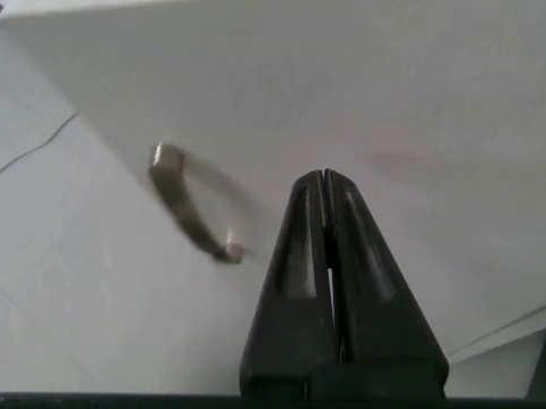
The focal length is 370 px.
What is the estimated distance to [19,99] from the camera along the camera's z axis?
1483 millimetres

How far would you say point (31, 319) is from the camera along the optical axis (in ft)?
3.53

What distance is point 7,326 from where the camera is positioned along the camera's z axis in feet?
3.55

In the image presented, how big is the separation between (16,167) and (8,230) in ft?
0.78

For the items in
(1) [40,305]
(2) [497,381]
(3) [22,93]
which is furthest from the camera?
(3) [22,93]

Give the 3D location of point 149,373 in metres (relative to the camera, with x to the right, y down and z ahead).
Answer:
(-0.301, 0.415, 0.939)

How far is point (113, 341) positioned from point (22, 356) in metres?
0.26

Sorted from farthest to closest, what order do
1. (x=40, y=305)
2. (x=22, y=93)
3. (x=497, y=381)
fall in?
1. (x=22, y=93)
2. (x=40, y=305)
3. (x=497, y=381)

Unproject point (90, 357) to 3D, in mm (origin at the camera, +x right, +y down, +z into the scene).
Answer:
(-466, 393, 991)

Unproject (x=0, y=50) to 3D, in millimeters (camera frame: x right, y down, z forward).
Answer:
(-1145, -651, 1648)

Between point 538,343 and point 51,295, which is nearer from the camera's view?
point 538,343

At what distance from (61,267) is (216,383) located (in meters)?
0.58

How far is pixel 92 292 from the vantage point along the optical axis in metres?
1.07

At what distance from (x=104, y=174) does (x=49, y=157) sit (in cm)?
24.6

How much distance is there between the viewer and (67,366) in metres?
0.99

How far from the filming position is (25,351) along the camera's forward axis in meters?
1.04

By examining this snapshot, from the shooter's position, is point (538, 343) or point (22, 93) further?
point (22, 93)

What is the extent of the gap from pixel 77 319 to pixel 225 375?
17.67 inches

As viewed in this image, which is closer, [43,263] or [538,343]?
[538,343]

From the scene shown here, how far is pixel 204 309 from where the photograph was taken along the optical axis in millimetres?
972

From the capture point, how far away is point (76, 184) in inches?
48.81

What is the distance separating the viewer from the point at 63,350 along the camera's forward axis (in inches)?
40.00

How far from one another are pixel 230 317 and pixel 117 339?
305 mm
